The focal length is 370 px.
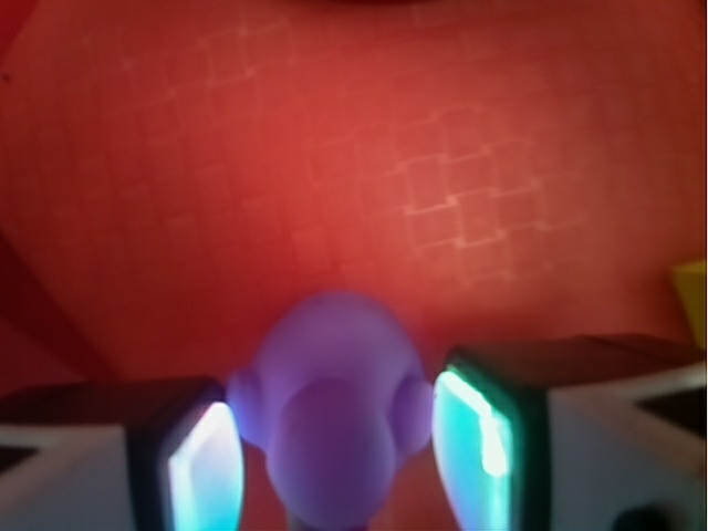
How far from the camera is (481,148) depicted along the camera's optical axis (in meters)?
0.066

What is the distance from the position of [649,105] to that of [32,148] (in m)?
0.124

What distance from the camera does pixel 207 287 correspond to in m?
0.071

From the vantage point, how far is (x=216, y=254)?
2.76 inches

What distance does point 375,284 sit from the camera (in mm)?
70

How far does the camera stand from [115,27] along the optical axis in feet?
0.215

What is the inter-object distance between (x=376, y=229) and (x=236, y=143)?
0.031 meters

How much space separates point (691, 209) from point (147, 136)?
11.0 centimetres

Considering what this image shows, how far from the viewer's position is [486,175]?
6.7 cm

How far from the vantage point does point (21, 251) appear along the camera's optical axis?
0.071 m

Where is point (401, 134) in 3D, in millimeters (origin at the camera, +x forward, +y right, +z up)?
(66, 12, 25)

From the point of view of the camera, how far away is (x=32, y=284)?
0.071 metres

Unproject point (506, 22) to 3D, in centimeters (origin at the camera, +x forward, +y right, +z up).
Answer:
(6.4, 3.1, 4.6)

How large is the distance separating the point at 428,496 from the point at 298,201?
0.066 m

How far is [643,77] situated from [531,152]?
2.9 centimetres

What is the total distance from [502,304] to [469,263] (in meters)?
0.010

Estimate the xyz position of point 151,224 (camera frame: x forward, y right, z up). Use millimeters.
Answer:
(70, -36, 9)

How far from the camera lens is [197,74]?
66 mm
